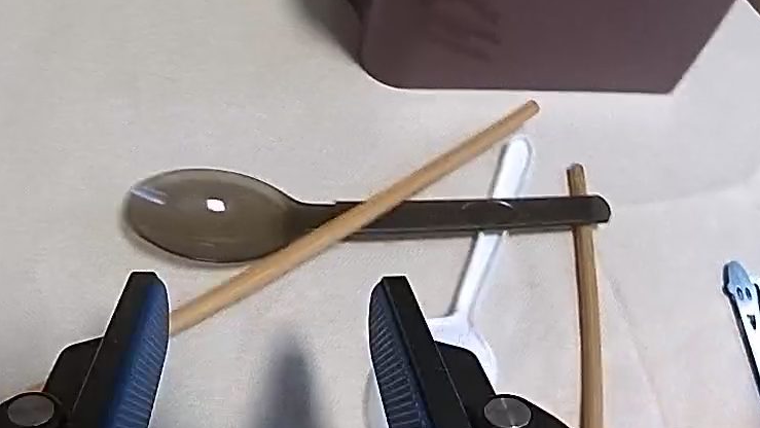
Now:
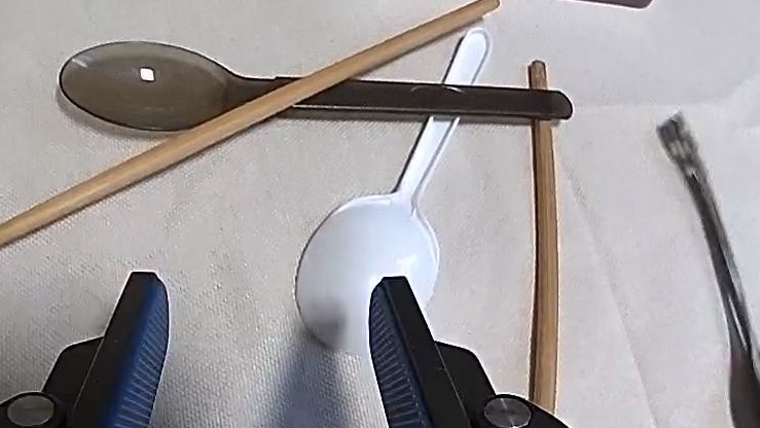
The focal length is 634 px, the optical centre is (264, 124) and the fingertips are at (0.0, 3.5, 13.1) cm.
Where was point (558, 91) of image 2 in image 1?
[597, 195]
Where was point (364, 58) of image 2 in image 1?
[418, 178]
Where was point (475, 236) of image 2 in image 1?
[525, 343]
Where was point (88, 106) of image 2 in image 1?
[155, 238]
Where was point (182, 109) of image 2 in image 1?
[246, 238]
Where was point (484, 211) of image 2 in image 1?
[532, 319]
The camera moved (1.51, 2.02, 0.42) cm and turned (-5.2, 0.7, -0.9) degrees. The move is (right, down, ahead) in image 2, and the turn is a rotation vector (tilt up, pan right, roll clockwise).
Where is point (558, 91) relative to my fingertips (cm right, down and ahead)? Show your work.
In image 1: (597, 195)
Lens distortion: too large to triangulate
Estimated depth ~ 20.9 cm
Right of the camera ~ 10.5 cm
Down from the camera ~ -1.2 cm
From the fingertips = (right, down, depth) - fingertips = (10.5, -1.2, 20.9) - (0.0, 3.5, 13.1) = (10.5, -4.7, 7.8) cm
Would the fingertips close on that exact spot? no
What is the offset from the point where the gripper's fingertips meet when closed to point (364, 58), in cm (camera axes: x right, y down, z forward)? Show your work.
In image 1: (418, 178)
Lens distortion: small
Without the rotation = (418, 178) rotated by (5.2, -0.7, 0.9) degrees = (409, 123)
Parallax in y = 123 - 58 = 65 px
Pixels from centre = 123 - 124 = -1 px
Depth = (focal length * move down - pixels from centre * move ahead) / parallax = (634 * 2.02 - (-1) * 0.42) / 65 = (1280.68 - (-0.42)) / 65 = 1281.1 / 65 = 19.7 cm
Right of the camera = (x - centre x) * depth / focal length = (364 - 264) * 19.7 / 634 = 3.1 cm
Down from the camera = (y - centre y) * depth / focal length = (58 - 124) * 19.7 / 634 = -2.1 cm
From the fingertips = (right, down, depth) - fingertips = (3.1, -2.1, 19.7) - (0.0, 3.5, 13.1) = (3.1, -5.6, 6.6) cm
Would the fingertips close on that exact spot? no
